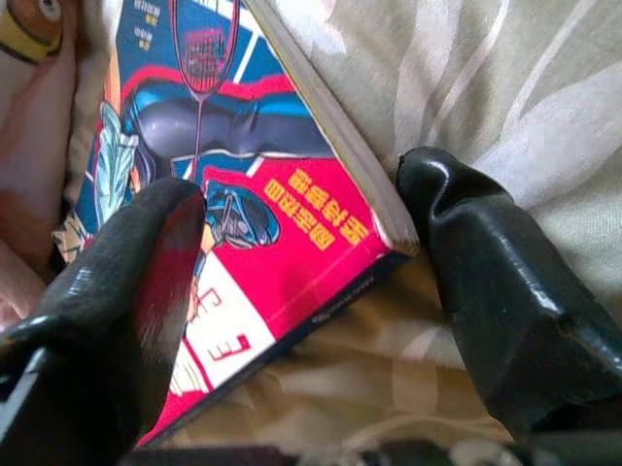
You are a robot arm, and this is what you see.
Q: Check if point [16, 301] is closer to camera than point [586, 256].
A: no
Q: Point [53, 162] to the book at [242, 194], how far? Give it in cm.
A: 20.8 cm
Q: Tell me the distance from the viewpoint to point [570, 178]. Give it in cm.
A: 7.1 cm
